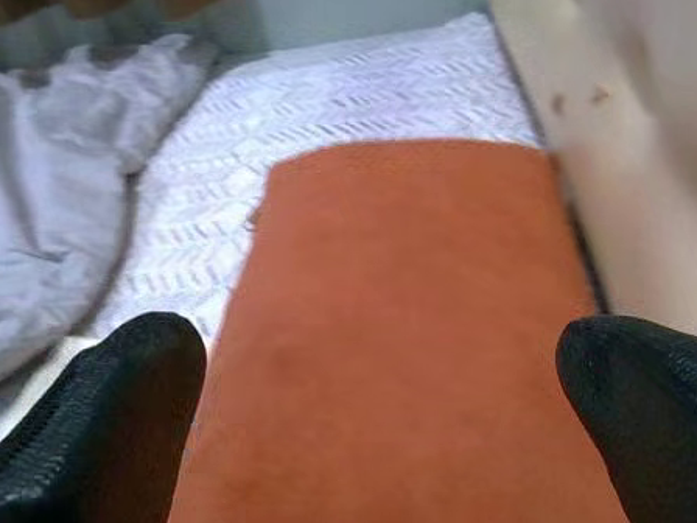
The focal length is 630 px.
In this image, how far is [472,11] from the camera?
3.108ft

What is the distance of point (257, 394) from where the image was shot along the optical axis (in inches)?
11.71

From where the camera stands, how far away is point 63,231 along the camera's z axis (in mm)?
617

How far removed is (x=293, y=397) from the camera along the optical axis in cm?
28.8

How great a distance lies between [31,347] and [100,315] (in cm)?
6.9

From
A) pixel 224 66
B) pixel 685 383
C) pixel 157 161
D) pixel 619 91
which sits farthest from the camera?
pixel 224 66

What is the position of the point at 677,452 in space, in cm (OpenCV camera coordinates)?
(3.8, 2.2, 7.1)

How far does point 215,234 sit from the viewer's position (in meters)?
0.619

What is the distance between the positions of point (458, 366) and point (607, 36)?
21.9 cm

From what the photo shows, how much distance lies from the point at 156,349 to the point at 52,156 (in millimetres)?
722

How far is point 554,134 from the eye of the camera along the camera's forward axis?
0.495m

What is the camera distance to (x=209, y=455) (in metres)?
0.278

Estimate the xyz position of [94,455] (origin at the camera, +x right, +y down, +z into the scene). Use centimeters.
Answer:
(-2.6, 2.0, 6.4)

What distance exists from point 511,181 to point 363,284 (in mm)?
147

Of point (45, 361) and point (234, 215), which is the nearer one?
point (45, 361)

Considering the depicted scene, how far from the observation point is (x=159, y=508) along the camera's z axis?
0.081 meters

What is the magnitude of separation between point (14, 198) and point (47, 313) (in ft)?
0.743

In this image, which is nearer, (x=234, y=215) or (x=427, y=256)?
(x=427, y=256)

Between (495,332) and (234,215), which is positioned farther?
(234,215)

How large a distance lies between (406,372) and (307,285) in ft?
0.308

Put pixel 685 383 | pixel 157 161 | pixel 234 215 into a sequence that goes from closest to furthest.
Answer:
pixel 685 383
pixel 234 215
pixel 157 161

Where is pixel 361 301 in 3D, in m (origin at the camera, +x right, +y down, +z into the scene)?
(0.007, 0.021, 0.335)

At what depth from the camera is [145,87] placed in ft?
2.820
